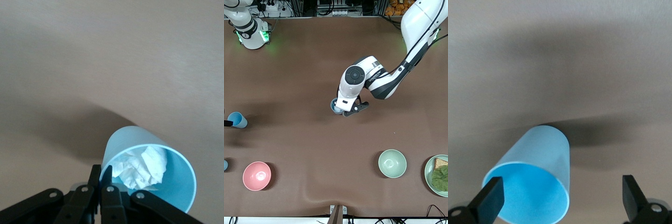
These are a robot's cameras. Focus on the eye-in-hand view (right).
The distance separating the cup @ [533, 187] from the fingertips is 8.0 centimeters.
